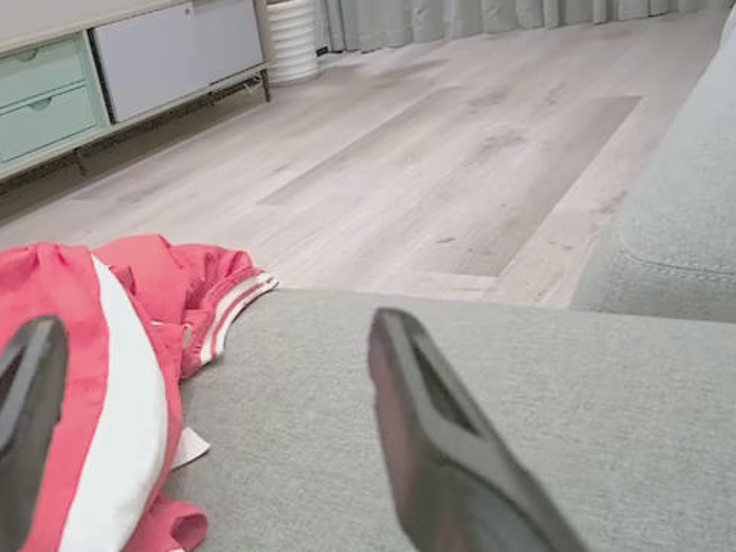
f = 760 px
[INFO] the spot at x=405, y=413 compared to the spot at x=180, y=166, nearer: the spot at x=405, y=413
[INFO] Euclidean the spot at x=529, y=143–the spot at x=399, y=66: 144 centimetres
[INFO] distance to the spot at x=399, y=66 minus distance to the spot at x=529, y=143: 130 centimetres
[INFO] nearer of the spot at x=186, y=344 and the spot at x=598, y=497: the spot at x=598, y=497
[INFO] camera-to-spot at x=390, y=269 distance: 143 centimetres
